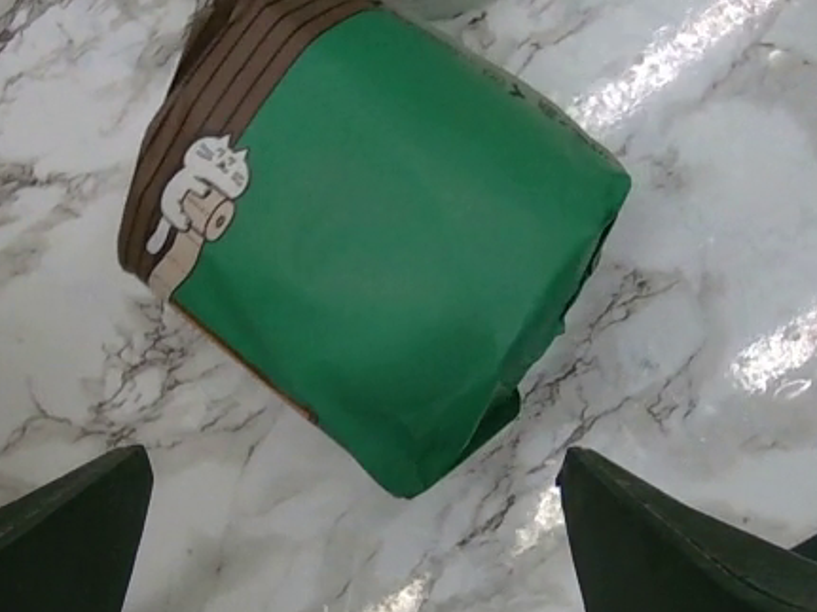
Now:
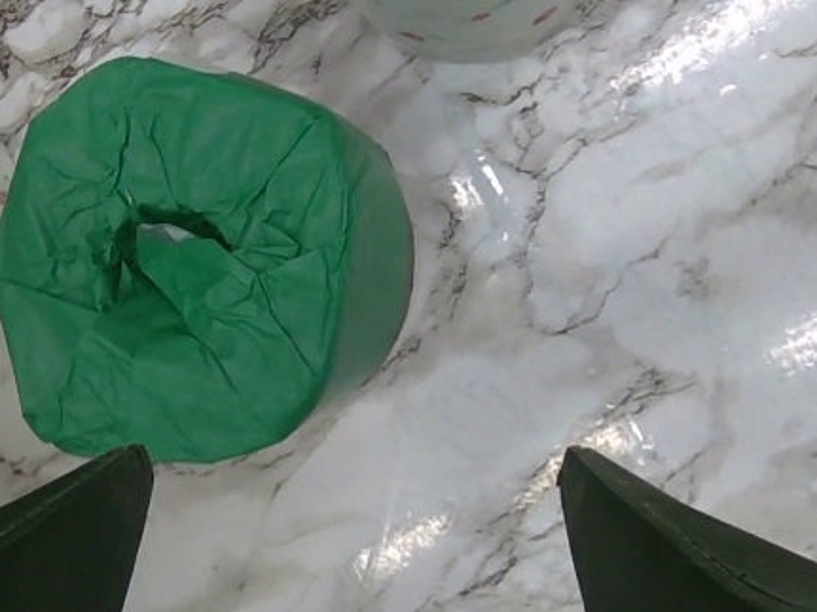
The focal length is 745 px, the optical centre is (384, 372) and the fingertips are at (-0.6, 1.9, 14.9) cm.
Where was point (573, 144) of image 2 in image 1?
[527, 49]
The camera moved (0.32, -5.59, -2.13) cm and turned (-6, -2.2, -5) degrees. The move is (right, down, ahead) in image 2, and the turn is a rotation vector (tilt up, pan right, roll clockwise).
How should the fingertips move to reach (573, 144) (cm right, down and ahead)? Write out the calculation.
Same point in image 1: (527, 49)
Lens distortion: small
With the camera's turn undone = (527, 49) rotated by (6, 2.2, 5) degrees = (598, -36)
Parallax in y = -36 - 144 = -180 px
Pixels from centre = -36 - 372 = -408 px
Depth = (focal length · move down - pixels from centre · move ahead) / parallax = (745 · (-5.59) - (-408) · (-2.13)) / (-180) = (-4164.55 - 869.04) / (-180) = -5033.59 / (-180) = 28.0 cm
Right of the camera = (x - centre x) · depth / focal length = (573 - 384) · 28.0 / 745 = 7.1 cm
Down from the camera = (y - centre y) · depth / focal length = (144 - 372) · 28.0 / 745 = -8.6 cm
From the fingertips = (right, down, depth) - fingertips = (7.1, -8.6, 28.0) - (-0.6, 1.9, 14.9) = (7.7, -10.5, 13.1) cm
Would the fingertips close on that exact spot? no
